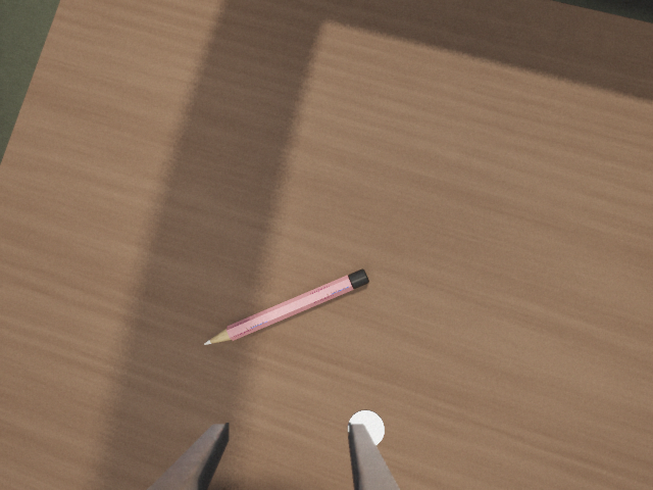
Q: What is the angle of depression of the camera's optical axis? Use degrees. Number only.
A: 83
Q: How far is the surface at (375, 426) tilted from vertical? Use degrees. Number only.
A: 90
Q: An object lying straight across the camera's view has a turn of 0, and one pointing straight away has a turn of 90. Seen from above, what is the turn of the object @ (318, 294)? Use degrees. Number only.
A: 23
